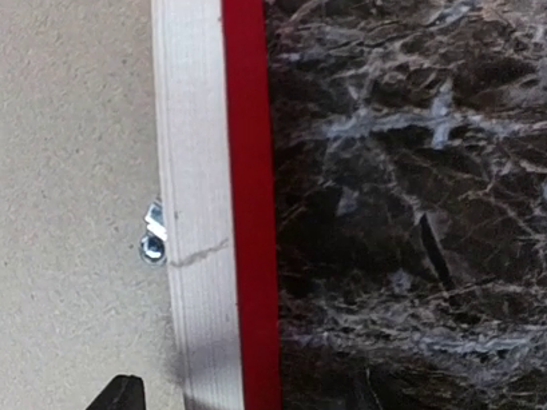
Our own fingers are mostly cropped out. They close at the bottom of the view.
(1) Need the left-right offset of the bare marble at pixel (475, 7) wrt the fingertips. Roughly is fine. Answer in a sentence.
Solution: I'd say 0.04 m right.
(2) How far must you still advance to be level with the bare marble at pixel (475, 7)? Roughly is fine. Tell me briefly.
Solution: 0.02 m.
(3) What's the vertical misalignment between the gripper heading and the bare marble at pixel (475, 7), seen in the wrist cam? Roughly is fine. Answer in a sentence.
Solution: Moving 0.08 m up aligns it.
